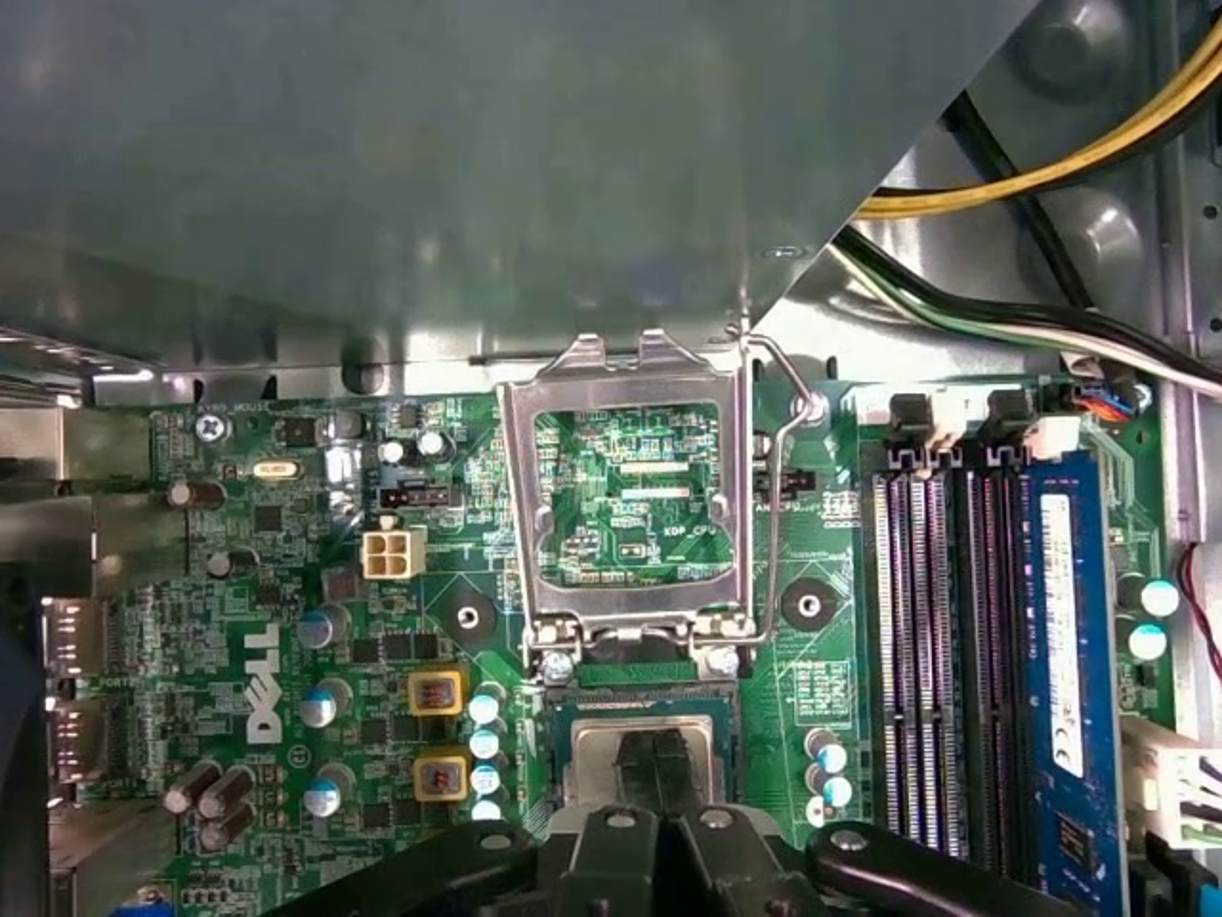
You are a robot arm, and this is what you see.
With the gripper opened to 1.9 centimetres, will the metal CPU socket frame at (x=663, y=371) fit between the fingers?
no
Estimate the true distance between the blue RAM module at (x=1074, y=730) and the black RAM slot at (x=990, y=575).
approximately 3.4 centimetres
